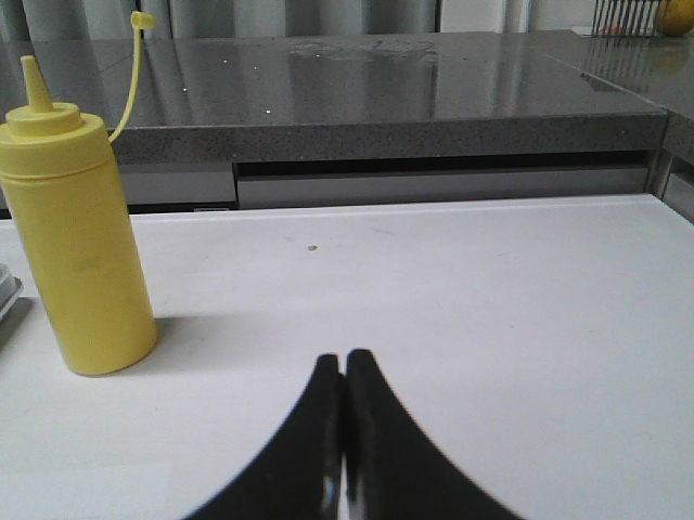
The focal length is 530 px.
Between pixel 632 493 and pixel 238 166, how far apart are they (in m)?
0.463

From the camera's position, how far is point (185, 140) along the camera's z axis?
54.1cm

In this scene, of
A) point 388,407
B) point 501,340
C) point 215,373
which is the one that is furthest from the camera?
point 501,340

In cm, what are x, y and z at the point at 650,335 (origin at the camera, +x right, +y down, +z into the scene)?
(22.1, 6.3, 38.9)

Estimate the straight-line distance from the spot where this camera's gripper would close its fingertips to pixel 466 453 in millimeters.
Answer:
215

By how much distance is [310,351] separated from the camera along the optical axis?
384 millimetres

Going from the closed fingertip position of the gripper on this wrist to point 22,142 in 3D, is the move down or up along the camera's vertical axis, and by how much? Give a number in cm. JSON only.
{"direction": "up", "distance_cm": 8.8}

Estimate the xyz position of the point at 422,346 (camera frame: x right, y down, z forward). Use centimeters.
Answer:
(5.7, 7.1, 38.5)

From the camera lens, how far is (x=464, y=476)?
6.9 cm

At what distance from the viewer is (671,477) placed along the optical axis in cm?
28.6

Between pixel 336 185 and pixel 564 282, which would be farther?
pixel 336 185

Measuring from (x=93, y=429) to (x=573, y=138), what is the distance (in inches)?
19.75

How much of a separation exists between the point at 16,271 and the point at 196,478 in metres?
0.307

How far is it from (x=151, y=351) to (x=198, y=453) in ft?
0.342

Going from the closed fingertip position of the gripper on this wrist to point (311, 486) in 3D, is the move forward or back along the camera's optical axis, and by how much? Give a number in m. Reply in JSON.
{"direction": "back", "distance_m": 0.050}

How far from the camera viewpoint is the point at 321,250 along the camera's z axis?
50.9 centimetres

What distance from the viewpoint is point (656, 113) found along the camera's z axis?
0.547 metres

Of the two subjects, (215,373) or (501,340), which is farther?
(501,340)

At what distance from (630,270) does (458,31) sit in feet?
2.507

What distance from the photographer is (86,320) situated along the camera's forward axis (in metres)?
0.340

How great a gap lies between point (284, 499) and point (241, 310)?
373 mm

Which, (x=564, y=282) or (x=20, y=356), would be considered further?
(x=564, y=282)

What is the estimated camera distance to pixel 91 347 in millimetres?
351

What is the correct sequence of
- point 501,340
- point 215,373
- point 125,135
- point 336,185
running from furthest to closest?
point 336,185
point 125,135
point 501,340
point 215,373

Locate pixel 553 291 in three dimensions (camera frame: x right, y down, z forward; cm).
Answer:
(17.2, 3.6, 44.1)

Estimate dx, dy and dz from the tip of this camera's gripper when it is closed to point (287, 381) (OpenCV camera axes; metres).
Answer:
(-0.040, 0.058, 0.240)

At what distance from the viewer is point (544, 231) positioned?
53.3cm
